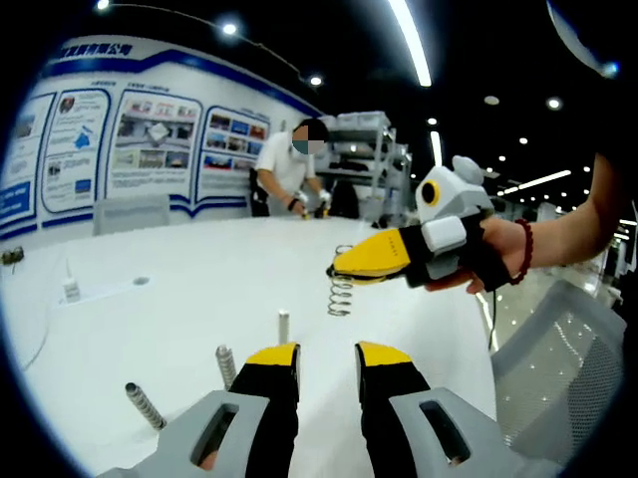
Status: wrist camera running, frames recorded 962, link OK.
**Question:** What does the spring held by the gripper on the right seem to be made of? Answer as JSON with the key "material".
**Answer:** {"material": "metal"}

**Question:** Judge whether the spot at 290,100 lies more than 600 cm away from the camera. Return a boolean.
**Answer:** False

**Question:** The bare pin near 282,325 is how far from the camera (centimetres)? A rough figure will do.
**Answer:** 22 cm

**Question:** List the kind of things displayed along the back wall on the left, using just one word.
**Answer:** Posters

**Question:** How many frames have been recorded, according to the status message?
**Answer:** 962 frames

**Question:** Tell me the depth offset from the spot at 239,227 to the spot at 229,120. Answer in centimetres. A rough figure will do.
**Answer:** 102 cm

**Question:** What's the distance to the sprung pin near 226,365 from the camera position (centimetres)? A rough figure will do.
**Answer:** 15 cm

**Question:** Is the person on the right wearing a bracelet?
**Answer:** Yes, there is a dark red bracelet on their wrist.

